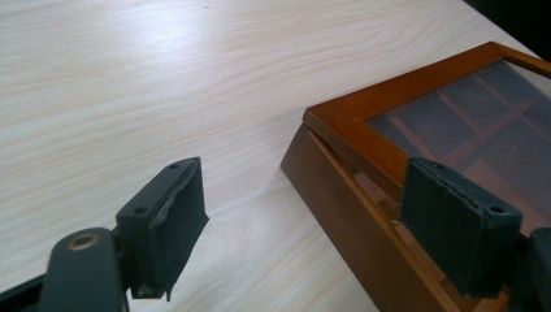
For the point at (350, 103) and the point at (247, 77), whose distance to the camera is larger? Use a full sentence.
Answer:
Of the point at (350, 103) and the point at (247, 77), the one sitting further away is the point at (247, 77).
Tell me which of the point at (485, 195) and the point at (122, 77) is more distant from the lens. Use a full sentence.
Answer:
Out of the point at (485, 195) and the point at (122, 77), the one further from the camera is the point at (122, 77).
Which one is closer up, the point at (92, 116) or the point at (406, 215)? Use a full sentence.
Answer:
Comparing the point at (92, 116) and the point at (406, 215), the smaller distance from the camera belongs to the point at (406, 215).
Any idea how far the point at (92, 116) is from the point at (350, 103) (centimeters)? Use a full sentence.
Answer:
The 3D distance between the point at (92, 116) and the point at (350, 103) comes to 17.5 centimeters.
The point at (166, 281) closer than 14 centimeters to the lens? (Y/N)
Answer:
Y.
